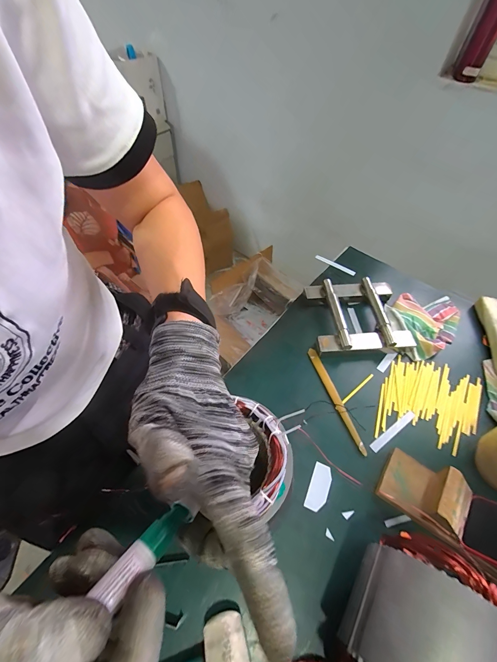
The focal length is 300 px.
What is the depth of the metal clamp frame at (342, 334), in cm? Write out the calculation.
Opposite edges: (317, 343), (416, 343)
Real size ≈ 21.7 cm
Size in pixels = 416 - 317 = 99 px
Depth = focal length * real size / size in pixels = 300 * 21.7 / 99 = 65.8 cm
